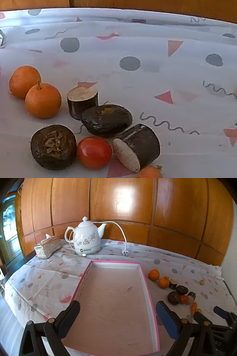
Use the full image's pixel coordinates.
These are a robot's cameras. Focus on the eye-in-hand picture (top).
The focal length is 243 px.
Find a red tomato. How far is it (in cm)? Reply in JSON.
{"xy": [94, 152], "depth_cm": 20.5}
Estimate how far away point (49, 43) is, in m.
0.373
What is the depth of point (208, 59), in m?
0.343
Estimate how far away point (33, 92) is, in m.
0.251
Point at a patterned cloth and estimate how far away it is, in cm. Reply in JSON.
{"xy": [214, 148], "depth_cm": 22.5}
